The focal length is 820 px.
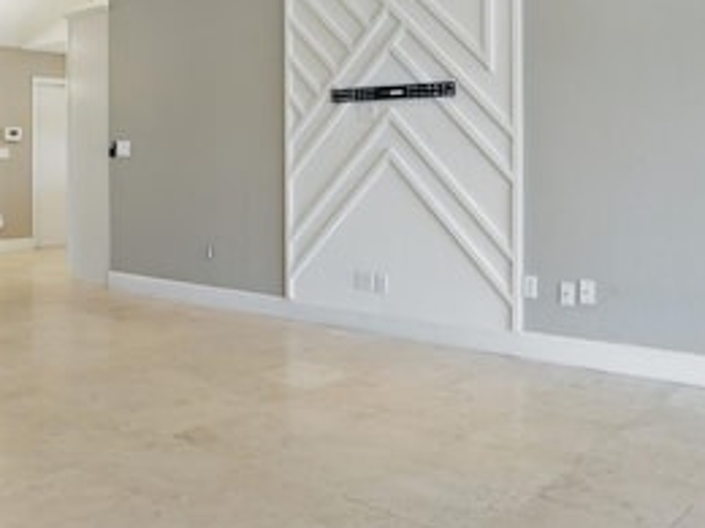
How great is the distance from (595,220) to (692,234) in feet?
1.63

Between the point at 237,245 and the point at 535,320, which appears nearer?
the point at 535,320

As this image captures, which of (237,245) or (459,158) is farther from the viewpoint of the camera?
(237,245)

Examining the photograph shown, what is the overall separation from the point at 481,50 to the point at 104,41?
3.93m

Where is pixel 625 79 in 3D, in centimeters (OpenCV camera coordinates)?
(146, -100, 442)

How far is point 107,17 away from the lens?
23.4 feet

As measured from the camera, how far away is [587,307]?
4.69m

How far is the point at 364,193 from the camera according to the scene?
5.45 m

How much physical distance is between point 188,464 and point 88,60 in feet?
17.6

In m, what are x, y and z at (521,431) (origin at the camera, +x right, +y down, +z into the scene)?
(0.70, 0.69, 3.62)

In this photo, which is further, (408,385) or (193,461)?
(408,385)

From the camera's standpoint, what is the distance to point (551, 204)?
15.5ft

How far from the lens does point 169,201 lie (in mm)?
6604

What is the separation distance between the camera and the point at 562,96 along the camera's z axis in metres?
4.61

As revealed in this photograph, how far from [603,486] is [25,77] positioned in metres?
9.18

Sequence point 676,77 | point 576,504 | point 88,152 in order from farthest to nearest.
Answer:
point 88,152, point 676,77, point 576,504

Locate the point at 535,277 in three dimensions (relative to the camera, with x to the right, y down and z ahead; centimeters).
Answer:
(104, 6, 483)

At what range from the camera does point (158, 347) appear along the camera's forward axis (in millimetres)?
5016

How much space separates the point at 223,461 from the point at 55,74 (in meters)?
8.53

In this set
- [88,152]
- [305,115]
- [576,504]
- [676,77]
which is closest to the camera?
[576,504]

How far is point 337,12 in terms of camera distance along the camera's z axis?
545 centimetres

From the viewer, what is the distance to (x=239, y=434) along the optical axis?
3.52 meters

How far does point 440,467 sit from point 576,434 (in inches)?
28.4
